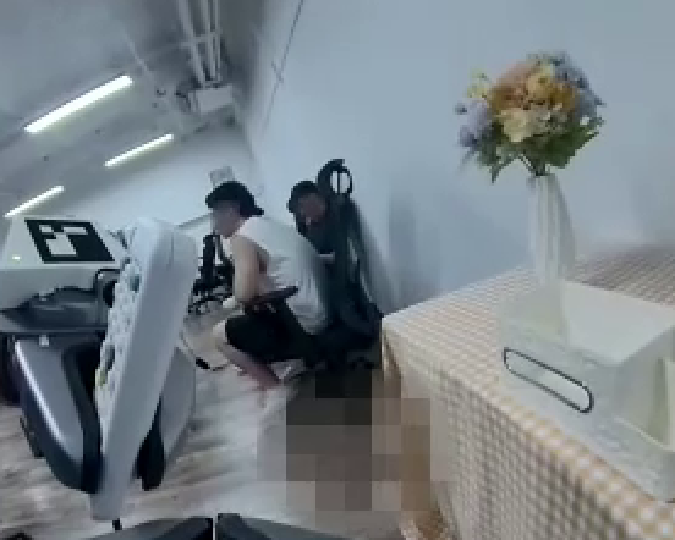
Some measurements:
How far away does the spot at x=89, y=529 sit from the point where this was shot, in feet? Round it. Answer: 4 feet, roughly.
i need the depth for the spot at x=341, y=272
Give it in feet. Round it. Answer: Approximately 5 feet.
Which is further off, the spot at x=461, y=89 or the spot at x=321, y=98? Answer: Farther: the spot at x=321, y=98
